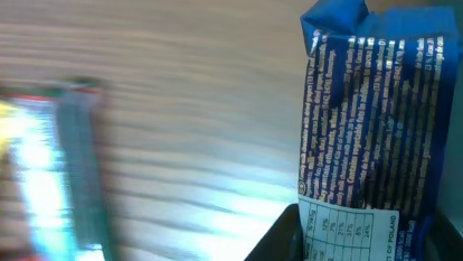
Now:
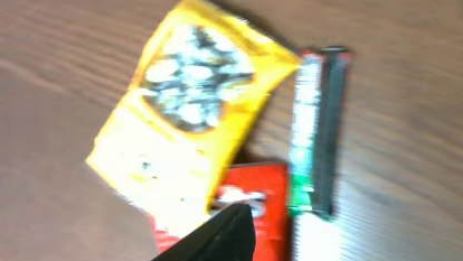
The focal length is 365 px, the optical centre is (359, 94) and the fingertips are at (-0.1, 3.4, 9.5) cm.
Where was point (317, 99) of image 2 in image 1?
[59, 161]
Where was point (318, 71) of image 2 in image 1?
[52, 124]
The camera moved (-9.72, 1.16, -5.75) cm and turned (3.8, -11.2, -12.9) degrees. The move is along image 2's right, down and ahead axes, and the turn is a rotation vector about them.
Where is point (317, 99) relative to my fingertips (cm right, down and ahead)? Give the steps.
Match in image 1: (59, 161)
Lens distortion: small
With the camera's turn undone = (59, 161) rotated by (-3.8, 11.2, 12.9) degrees = (152, 123)
Parallax in x = 152 - 317 = -165 px
Pixels from centre = 152 - 359 = -207 px
Depth = (focal length · move right - pixels from centre · move ahead) / parallax = (365 · (-9.72) - (-207) · (-5.75)) / (-165) = (-3547.8 - 1190.25) / (-165) = -4738.05 / (-165) = 28.7 cm
Right of the camera = (x - centre x) · depth / focal length = (317 - 359) · 28.7 / 365 = -3.3 cm
Down from the camera = (y - centre y) · depth / focal length = (99 - 94) · 28.7 / 365 = 0.4 cm
From the fingertips = (right, down, depth) - fingertips = (-3.3, 0.4, 28.7) - (-0.1, 3.4, 9.5) = (-3.2, -3.0, 19.2) cm
Between the fingers? no
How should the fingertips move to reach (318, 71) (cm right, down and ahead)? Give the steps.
Match in image 1: (52, 124)
Lens distortion: small
With the camera's turn undone = (52, 124) rotated by (-3.8, 11.2, 12.9) degrees = (155, 90)
Parallax in x = 155 - 318 = -163 px
Pixels from centre = 155 - 359 = -204 px
Depth = (focal length · move right - pixels from centre · move ahead) / parallax = (365 · (-9.72) - (-204) · (-5.75)) / (-163) = (-3547.8 - 1173) / (-163) = -4720.8 / (-163) = 29.0 cm
Right of the camera = (x - centre x) · depth / focal length = (318 - 359) · 29.0 / 365 = -3.3 cm
Down from the camera = (y - centre y) · depth / focal length = (71 - 94) · 29.0 / 365 = -1.8 cm
From the fingertips = (right, down, depth) - fingertips = (-3.3, -1.8, 29.0) - (-0.1, 3.4, 9.5) = (-3.2, -5.2, 19.5) cm
Between the fingers? no
